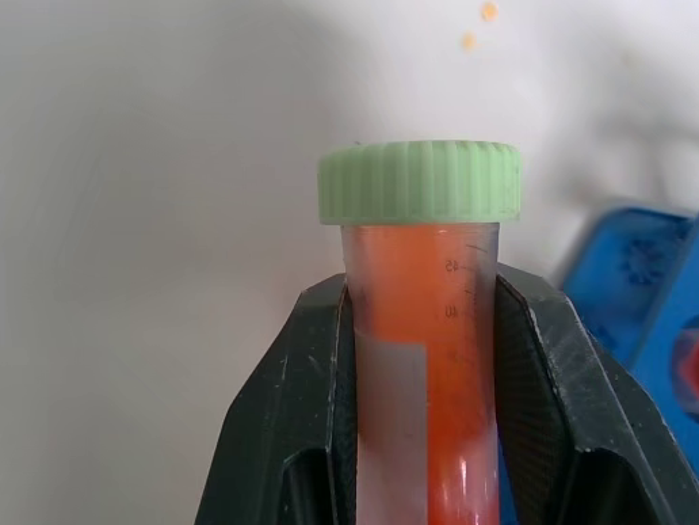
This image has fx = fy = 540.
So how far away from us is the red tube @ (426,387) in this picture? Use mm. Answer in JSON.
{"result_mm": 81}

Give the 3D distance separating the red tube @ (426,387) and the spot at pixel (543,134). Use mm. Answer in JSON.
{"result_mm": 128}

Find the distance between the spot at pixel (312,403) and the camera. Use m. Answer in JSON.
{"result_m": 0.065}

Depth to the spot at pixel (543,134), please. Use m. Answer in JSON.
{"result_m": 0.178}

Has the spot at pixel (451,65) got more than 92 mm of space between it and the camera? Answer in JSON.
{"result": true}

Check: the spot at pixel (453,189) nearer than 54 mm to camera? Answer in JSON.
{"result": false}

